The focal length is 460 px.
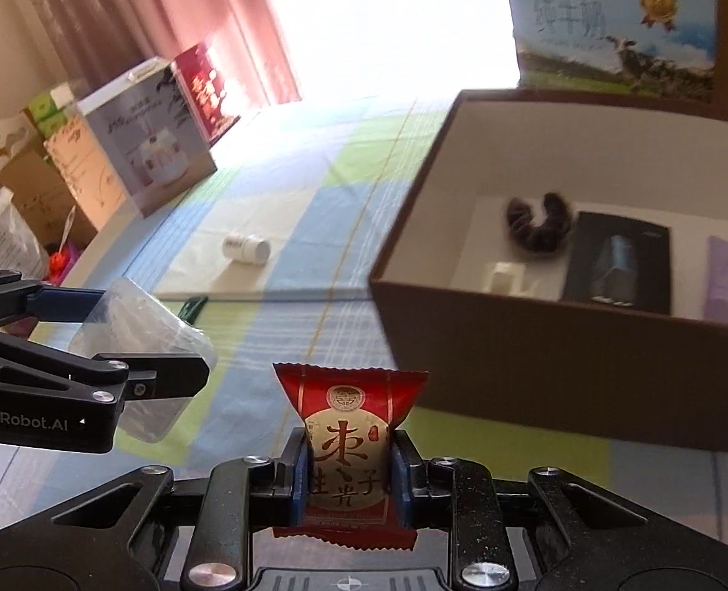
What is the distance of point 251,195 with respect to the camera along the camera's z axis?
1.840 ft

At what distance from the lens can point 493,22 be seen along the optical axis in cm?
142.5

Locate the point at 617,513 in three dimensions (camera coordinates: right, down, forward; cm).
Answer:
(4.6, 3.8, 6.9)

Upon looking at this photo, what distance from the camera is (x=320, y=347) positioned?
0.36 metres

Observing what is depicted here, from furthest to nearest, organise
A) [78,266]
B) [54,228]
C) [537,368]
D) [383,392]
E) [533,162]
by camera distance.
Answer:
[54,228] → [78,266] → [533,162] → [537,368] → [383,392]

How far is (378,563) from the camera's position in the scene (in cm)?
21.3

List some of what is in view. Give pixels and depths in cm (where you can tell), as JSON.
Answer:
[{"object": "white pill bottle", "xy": [245, 248], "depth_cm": 44.5}, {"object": "red snack packet", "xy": [348, 440], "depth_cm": 12.2}, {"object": "black carton", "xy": [618, 263], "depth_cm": 28.7}, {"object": "open brown cardboard box", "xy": [599, 359], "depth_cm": 20.1}, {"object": "purple packet", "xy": [727, 278], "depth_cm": 27.5}, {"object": "dark hair tie", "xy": [537, 222]}]

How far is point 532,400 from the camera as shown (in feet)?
0.81

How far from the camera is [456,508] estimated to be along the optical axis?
76 mm

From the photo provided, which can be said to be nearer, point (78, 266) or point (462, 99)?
point (462, 99)

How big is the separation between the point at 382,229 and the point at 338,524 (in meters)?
0.35

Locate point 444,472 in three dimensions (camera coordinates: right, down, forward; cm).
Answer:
(1.7, 3.8, 9.4)

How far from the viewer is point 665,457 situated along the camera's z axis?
230mm

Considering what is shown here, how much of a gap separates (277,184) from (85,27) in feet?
5.49

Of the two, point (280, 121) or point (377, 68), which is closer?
point (280, 121)

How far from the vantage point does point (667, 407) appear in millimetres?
207

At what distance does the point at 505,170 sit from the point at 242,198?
0.32 meters

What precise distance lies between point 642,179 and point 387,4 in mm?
1457
